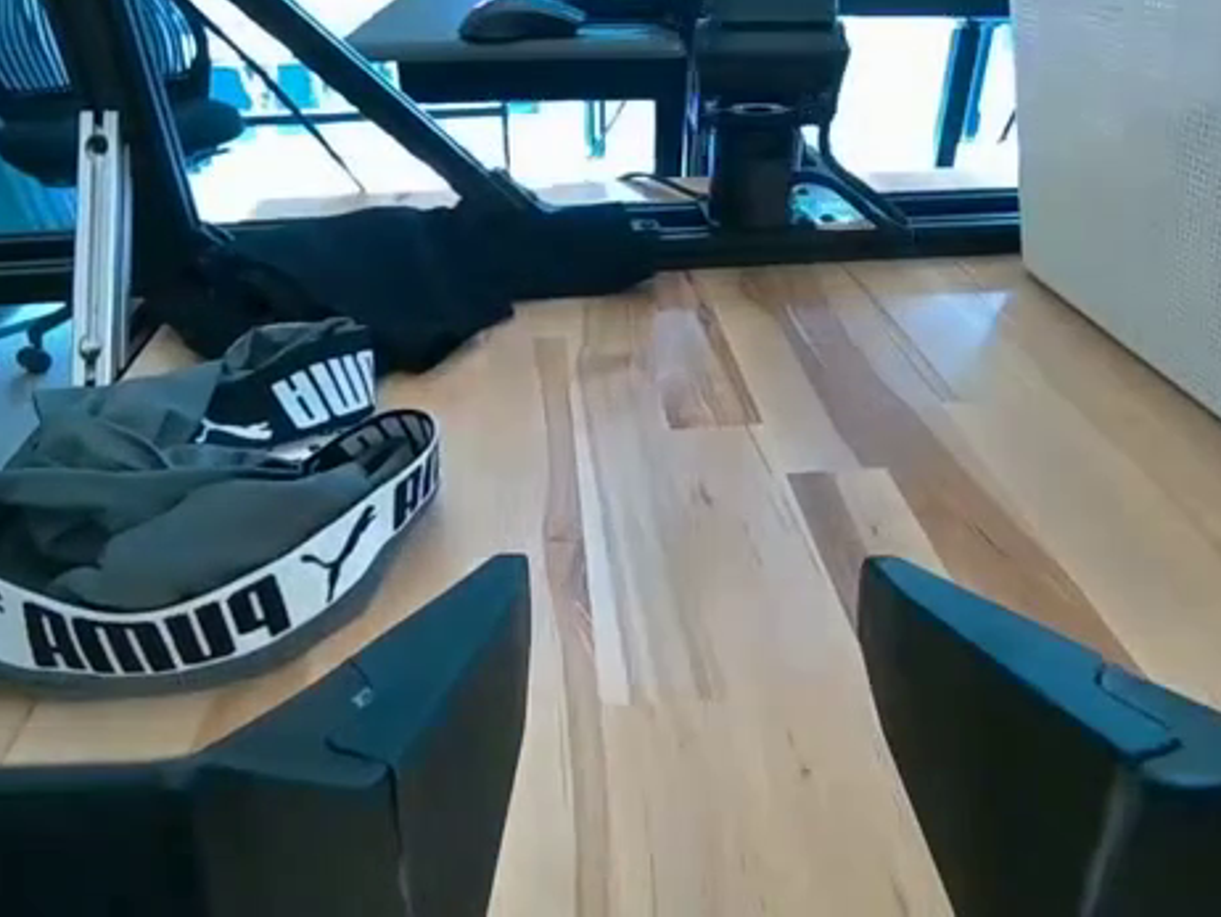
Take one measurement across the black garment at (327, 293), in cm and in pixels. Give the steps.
Real size ≈ 28.6 cm
Edge pixels: (154, 304), (647, 275)
Size in the image = √((647 - 154)² + (304 - 275)²) = 494 px
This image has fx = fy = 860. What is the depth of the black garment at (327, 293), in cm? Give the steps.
Depth = focal length · real size / size in the image = 860 · 28.6 / 494 = 49.8 cm
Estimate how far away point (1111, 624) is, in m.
0.296
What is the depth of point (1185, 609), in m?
0.302
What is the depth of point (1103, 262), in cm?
45.1
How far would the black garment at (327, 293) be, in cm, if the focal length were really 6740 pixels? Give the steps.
Depth = focal length · real size / size in the image = 6740 · 28.6 / 494 = 390.2 cm
